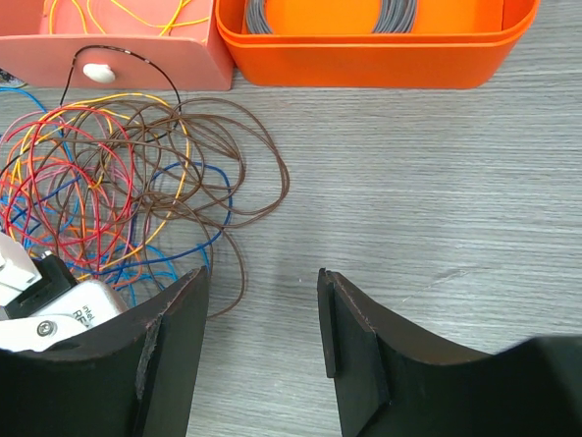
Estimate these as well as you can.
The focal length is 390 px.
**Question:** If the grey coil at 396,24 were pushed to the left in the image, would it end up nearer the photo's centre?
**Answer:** Yes

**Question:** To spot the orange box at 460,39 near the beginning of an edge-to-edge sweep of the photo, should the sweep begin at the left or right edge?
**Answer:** Right

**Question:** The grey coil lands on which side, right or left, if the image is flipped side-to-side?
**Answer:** Left

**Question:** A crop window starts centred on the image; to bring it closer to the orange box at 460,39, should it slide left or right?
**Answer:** Right

